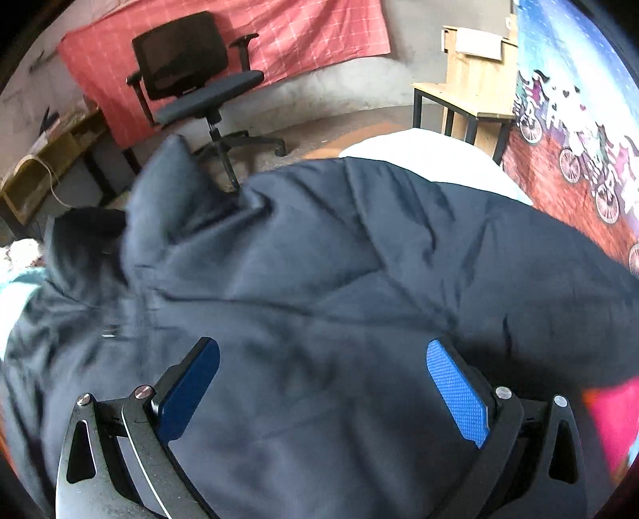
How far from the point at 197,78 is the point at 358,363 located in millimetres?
1398

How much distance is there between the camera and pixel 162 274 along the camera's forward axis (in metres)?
0.139

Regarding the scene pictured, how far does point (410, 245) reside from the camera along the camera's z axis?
0.127m

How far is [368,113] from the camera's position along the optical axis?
4.767ft

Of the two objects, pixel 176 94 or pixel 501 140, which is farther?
pixel 176 94

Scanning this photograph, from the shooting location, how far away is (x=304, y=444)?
7.8cm

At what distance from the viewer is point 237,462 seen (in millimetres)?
73

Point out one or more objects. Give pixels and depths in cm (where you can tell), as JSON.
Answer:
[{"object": "low shelf", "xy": [40, 168]}, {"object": "large dark navy padded jacket", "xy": [340, 263], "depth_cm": 12.8}, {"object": "white sheet", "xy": [431, 156], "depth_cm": 20.0}, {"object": "printed wall hanging", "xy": [578, 119]}, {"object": "wooden side table", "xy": [471, 92], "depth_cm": 59.1}, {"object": "red hanging cloth", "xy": [279, 36]}]

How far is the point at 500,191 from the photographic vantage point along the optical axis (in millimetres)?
169

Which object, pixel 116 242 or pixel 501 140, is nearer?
pixel 116 242

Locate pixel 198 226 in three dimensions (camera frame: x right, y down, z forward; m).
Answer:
(-0.085, -0.030, 0.155)

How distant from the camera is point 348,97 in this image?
1364 mm

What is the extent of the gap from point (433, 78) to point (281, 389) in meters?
2.171

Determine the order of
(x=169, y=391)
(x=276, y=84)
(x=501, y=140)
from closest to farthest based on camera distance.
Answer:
(x=169, y=391) → (x=501, y=140) → (x=276, y=84)

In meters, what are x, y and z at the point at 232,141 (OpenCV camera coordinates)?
(-0.450, -0.645, 1.067)

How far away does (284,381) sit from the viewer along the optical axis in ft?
0.310

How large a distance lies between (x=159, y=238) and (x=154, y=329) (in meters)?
0.070

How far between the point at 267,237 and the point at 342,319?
69 mm
